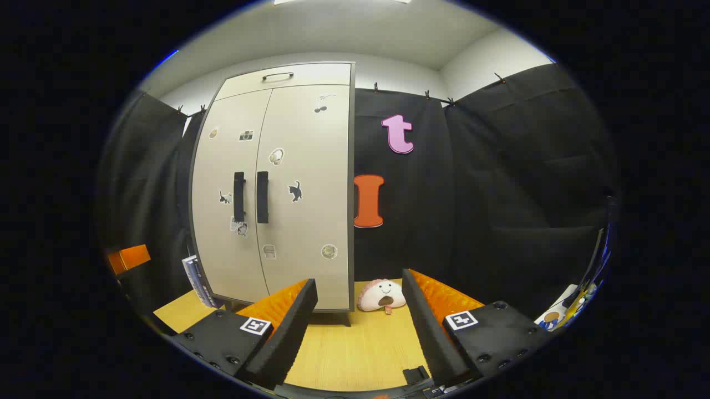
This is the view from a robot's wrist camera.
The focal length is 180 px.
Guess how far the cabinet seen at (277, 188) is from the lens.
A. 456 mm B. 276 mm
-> A
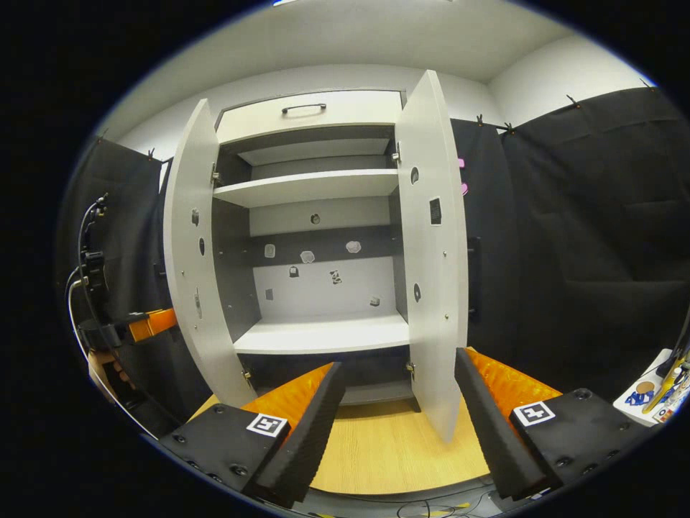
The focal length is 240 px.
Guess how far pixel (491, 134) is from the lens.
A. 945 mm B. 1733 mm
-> A
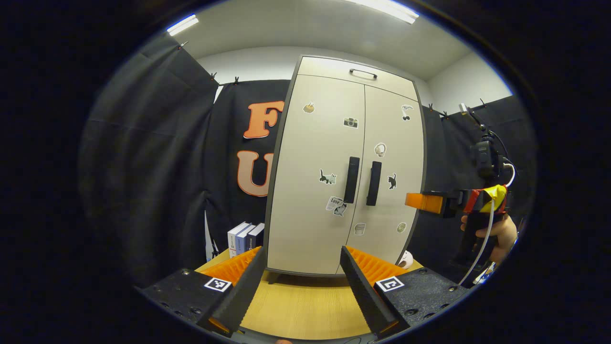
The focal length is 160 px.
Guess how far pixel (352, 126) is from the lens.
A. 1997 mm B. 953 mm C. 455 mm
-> C
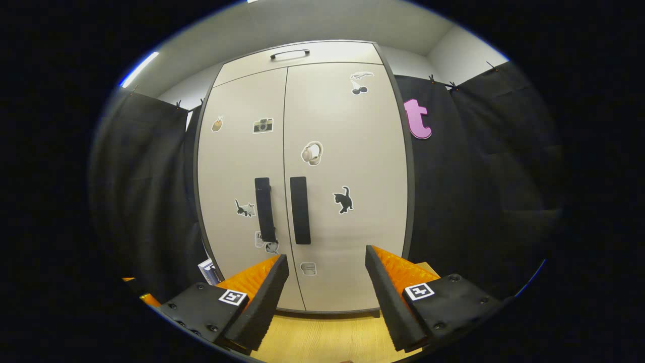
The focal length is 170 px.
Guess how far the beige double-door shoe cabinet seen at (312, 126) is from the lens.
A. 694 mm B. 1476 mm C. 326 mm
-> C
